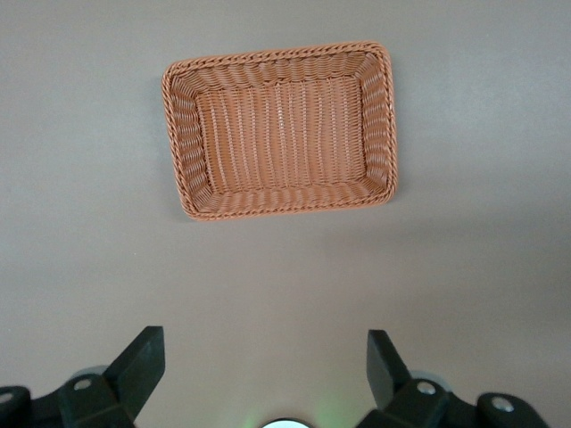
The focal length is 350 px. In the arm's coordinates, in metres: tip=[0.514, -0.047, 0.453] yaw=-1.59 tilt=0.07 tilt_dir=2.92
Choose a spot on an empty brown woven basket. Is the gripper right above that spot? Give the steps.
Empty brown woven basket: at (280, 207)
Going straight down, the gripper lands at: (286, 212)
Gap right in the picture ≈ -0.008 m
Gap up in the picture ≈ 0.017 m
Picture right, in the arm's axes = (cos(yaw), sin(yaw)) = (cos(-1.59), sin(-1.59)) = (-0.019, -1.000)
Picture up, in the arm's axes = (-sin(yaw), cos(yaw)) = (1.000, -0.019)
Move = gap right × picture right + gap up × picture up = -0.008 × (-0.019, -1.000) + 0.017 × (1.000, -0.019) = (0.017, 0.008) m
Target = tip + move = (0.514, -0.047) + (0.017, 0.008) = (0.531, -0.039) m
Length of the move = √(0.017² + 0.008²) = 0.019 m
Lined up (within 0.02 m)? 0.019 < 0.02, so yes
